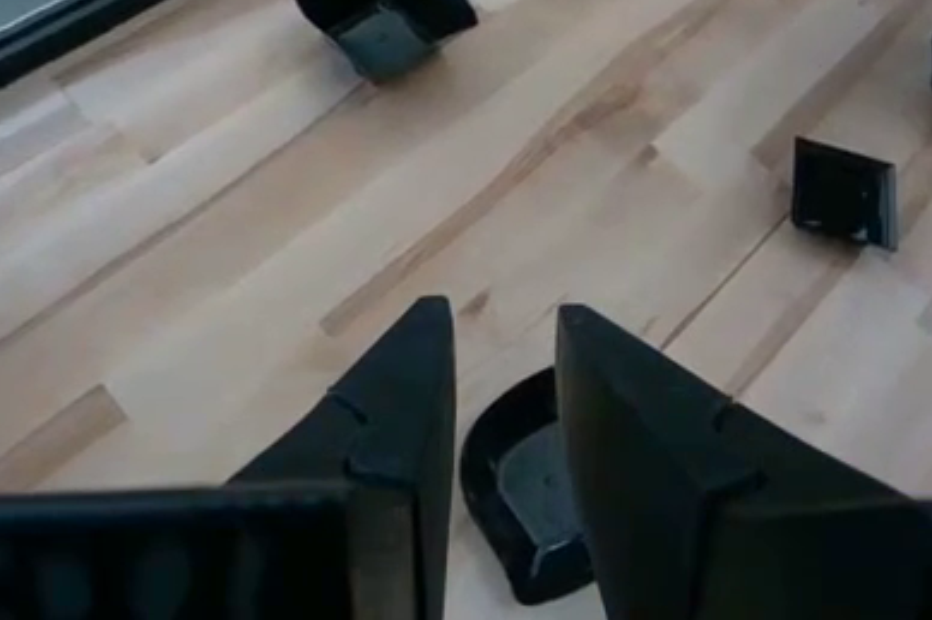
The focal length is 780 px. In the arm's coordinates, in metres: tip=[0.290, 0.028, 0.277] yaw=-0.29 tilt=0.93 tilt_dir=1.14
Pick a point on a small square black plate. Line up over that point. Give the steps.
Small square black plate: pixel (846, 181)
Going straight down, the gripper lands at: (354, 576)
Offset right in the image ≈ 0.272 m
Offset up in the image ≈ 0.211 m
Image right, in the arm's axes = (cos(yaw), sin(yaw)) = (cos(-0.29), sin(-0.29)) = (0.958, -0.286)
Image up, in the arm's axes = (-sin(yaw), cos(yaw)) = (0.286, 0.958)
Move = offset right × image right + offset up × image up = 0.272 × (0.958, -0.286) + 0.211 × (0.286, 0.958) = (0.321, 0.124) m
Target = tip + move = (0.290, 0.028) + (0.321, 0.124) = (0.611, 0.152) m
Distance to move = √(0.321² + 0.124²) = 0.344 m
Lined up before the move (within 0.02 m)? 0.344 ≥ 0.02, so no
